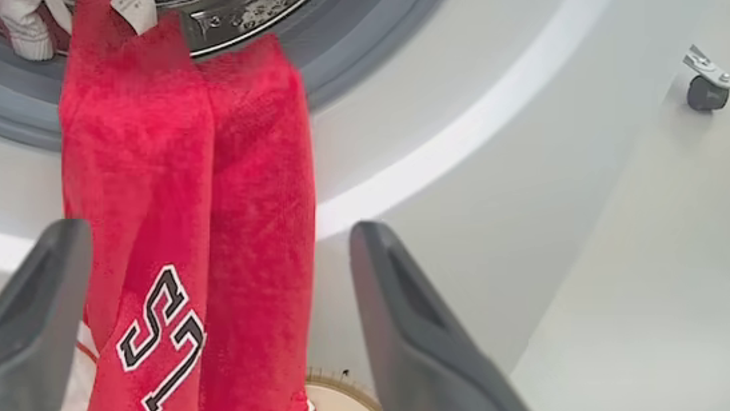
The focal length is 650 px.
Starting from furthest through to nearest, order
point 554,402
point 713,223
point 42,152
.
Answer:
point 713,223, point 554,402, point 42,152

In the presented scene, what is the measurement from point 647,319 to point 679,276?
0.09m

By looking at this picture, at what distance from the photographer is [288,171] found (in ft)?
1.12

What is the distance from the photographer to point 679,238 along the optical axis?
2.858ft

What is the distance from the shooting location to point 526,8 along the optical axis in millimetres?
347

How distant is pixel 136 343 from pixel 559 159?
263 millimetres

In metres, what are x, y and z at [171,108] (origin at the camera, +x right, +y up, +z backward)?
(-0.095, 0.047, -0.309)

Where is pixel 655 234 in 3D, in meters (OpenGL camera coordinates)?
(0.344, -0.035, -0.870)

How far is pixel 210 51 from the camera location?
36.5 cm

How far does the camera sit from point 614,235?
0.85 meters

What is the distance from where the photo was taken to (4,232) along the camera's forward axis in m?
0.33

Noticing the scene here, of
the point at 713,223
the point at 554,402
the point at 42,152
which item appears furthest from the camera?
the point at 713,223

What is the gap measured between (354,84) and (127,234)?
141 mm

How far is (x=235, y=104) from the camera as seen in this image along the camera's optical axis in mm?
320

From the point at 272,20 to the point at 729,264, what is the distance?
69.9cm

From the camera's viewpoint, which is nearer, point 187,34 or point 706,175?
point 187,34

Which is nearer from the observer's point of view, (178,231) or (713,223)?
(178,231)

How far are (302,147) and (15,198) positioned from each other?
157mm

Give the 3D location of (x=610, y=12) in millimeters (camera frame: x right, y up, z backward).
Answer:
(118, 95, -343)

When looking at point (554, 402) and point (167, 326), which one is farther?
point (554, 402)

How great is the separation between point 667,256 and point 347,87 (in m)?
0.62

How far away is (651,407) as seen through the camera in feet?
2.17

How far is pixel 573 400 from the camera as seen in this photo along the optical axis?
64.9 cm
